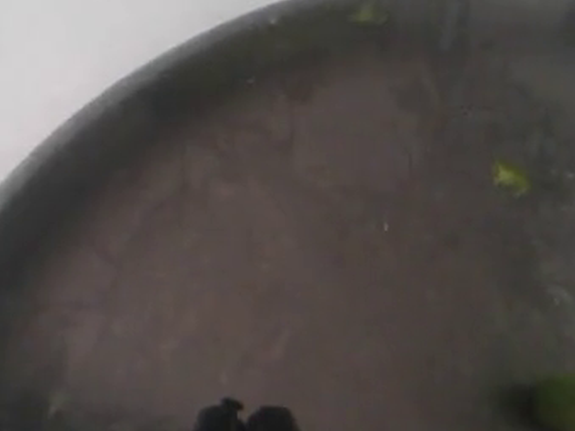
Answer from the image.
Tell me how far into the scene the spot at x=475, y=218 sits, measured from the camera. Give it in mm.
188 millimeters
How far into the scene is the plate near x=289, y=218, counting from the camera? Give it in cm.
18 centimeters
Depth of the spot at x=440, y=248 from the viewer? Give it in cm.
19 centimeters
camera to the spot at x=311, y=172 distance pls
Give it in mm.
182 millimeters
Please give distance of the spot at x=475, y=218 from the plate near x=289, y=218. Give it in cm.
4 centimeters
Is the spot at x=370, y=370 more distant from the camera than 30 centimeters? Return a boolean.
False
